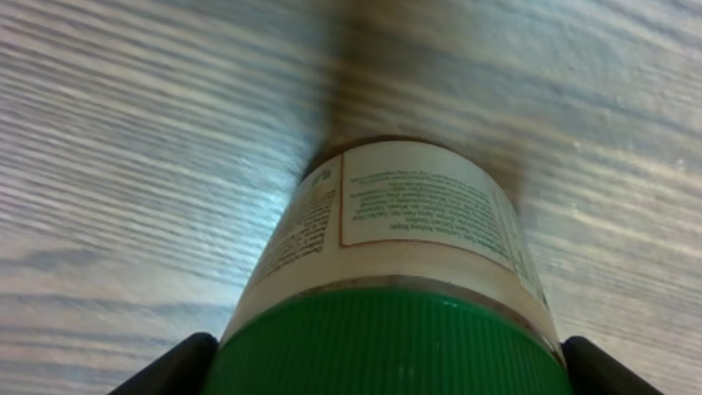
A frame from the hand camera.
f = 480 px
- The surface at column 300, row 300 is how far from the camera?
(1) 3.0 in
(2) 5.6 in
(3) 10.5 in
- 1
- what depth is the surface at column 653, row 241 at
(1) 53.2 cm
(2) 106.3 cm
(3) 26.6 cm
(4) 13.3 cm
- 4
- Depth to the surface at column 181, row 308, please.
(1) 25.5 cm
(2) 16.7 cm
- 2
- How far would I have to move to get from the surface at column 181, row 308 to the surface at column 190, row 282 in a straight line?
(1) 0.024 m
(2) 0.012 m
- 2
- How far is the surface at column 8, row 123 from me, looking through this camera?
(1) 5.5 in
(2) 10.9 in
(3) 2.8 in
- 1
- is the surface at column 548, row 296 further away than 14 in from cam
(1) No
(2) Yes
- 1
